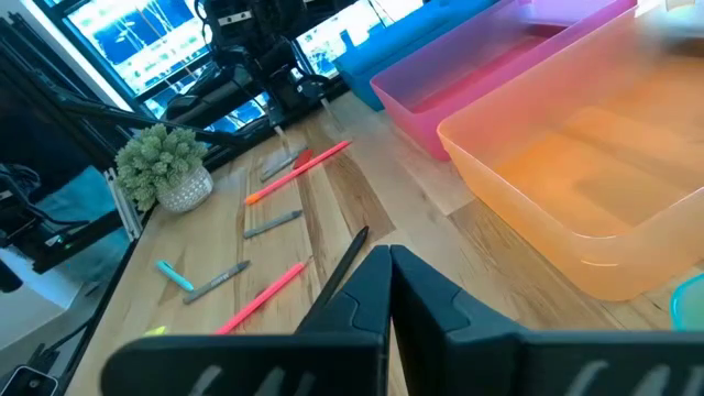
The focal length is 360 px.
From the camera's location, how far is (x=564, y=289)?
22.7cm

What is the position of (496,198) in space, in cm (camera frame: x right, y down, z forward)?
(10.3, 0.0, 26.8)

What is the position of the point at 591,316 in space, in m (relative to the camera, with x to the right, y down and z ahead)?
(0.136, 0.069, 0.208)

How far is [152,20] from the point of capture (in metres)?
3.281

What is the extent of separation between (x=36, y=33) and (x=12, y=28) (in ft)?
0.455

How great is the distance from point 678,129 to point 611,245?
0.621 ft

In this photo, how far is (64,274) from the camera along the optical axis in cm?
275.5

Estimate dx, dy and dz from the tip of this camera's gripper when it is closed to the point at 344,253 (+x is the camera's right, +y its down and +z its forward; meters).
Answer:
(-0.025, 0.035, 0.242)

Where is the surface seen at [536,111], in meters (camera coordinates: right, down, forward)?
(0.167, -0.083, 0.336)

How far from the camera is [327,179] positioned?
485 mm

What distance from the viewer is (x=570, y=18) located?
443mm

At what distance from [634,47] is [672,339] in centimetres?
40.2

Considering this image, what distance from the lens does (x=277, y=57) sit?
65.3 cm

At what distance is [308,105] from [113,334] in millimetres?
498

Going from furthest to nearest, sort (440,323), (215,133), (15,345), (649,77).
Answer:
1. (15,345)
2. (215,133)
3. (649,77)
4. (440,323)

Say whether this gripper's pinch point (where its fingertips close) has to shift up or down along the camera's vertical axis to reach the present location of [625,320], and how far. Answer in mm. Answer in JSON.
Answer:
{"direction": "down", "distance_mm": 50}

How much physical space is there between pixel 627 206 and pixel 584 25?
7.90 inches

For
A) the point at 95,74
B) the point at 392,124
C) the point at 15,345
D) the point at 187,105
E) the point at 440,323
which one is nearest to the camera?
the point at 440,323

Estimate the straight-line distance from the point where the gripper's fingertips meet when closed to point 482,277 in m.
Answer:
0.176

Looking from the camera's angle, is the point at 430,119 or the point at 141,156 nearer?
the point at 430,119

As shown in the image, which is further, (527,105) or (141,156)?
(141,156)

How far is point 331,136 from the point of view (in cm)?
58.8

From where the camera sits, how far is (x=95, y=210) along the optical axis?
0.791m

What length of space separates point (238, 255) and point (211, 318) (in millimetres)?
90

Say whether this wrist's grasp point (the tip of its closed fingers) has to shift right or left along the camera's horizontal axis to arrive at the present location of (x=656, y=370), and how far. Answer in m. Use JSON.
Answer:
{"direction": "right", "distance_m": 0.020}

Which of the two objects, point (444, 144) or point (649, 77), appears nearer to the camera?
point (444, 144)

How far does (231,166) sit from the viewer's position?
706 mm
